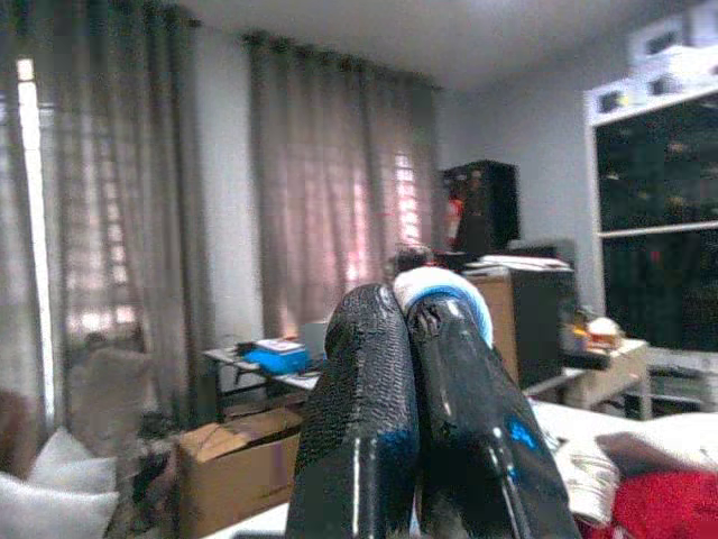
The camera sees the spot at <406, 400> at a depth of 0.063 metres.
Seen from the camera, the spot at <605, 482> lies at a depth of 0.590 metres.
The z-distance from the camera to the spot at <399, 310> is 0.084 metres.
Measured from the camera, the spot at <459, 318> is 0.077 metres away.
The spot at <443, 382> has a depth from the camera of 0.066 metres.
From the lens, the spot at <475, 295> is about 0.089 metres away.
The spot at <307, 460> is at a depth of 0.061 metres.
